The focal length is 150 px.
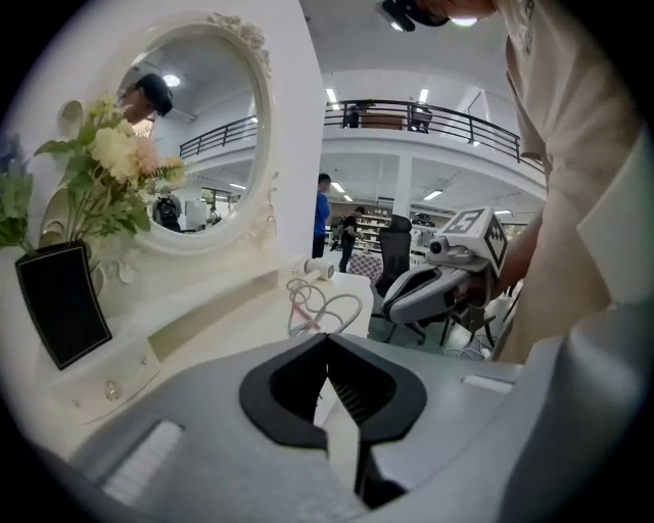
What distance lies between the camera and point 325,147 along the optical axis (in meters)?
2.840

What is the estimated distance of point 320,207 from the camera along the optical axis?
6.870 ft

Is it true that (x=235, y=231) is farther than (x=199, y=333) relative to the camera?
Yes

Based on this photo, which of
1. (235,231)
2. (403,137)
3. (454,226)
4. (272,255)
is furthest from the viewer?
(403,137)

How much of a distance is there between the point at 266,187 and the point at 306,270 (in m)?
0.366

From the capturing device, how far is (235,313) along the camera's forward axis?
13.72 inches

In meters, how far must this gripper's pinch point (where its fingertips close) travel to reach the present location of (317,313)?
0.308

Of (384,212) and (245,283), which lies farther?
(384,212)

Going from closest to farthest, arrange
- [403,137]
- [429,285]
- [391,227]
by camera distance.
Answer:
[429,285] → [391,227] → [403,137]

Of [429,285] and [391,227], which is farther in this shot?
[391,227]

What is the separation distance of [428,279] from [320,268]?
47.0 centimetres

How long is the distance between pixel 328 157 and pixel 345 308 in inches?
140.83

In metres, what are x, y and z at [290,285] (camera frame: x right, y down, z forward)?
(-0.129, 0.092, 0.516)

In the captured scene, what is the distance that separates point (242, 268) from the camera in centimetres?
42.4

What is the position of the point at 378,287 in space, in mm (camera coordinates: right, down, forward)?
(503, 288, 1489)

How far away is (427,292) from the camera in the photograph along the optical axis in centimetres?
14.5

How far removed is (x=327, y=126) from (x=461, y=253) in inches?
158.56

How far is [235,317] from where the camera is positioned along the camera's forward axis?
1.092 feet

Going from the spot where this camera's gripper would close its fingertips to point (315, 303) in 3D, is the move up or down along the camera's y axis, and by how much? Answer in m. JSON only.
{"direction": "down", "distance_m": 0.081}

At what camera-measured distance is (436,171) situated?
8.791ft

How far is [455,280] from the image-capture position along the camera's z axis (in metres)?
0.138

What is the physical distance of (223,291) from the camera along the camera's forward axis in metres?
0.285

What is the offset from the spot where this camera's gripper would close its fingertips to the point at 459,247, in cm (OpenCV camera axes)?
(16.2, -6.8, 5.5)

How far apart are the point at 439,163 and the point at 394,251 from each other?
8.044 ft

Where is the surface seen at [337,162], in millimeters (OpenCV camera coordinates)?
(221, -2275, 3299)

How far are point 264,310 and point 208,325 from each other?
0.465ft

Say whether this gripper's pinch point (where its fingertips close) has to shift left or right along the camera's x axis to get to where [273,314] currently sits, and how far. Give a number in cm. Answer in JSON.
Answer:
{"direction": "left", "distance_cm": 14.9}
